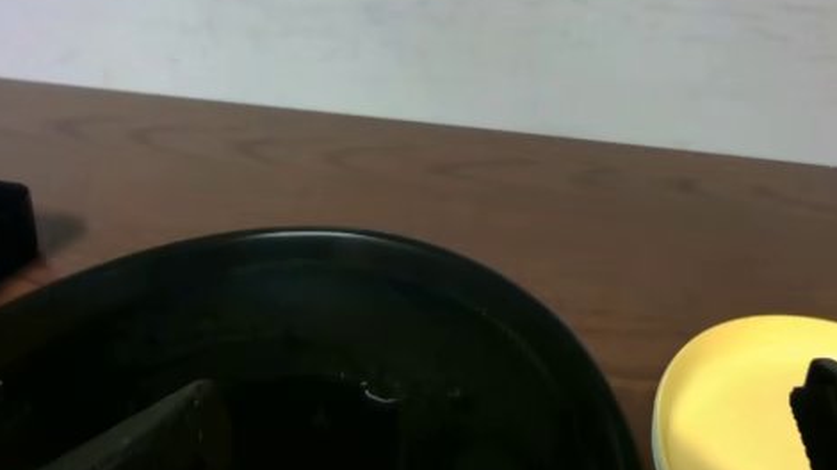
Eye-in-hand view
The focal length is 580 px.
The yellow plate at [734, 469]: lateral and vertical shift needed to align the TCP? Right: 4.4 in / down: 6.1 in.
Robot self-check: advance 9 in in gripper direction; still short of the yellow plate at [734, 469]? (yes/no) No.
